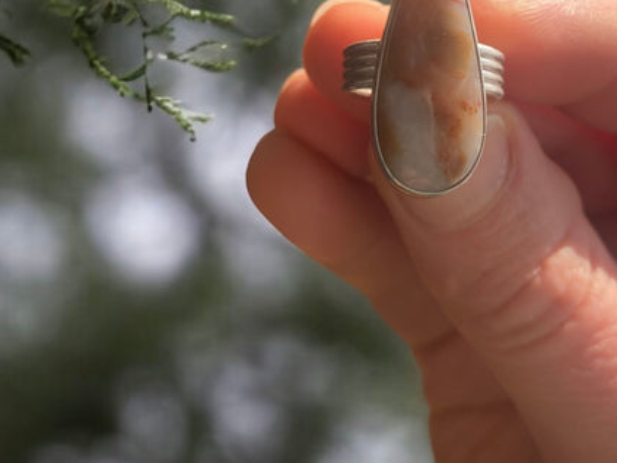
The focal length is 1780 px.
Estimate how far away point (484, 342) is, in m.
0.26
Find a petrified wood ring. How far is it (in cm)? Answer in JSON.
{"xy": [426, 70], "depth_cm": 23.1}
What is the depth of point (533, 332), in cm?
25.2
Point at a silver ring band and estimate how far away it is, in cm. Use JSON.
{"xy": [371, 57], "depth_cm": 23.5}
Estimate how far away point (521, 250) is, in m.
0.25
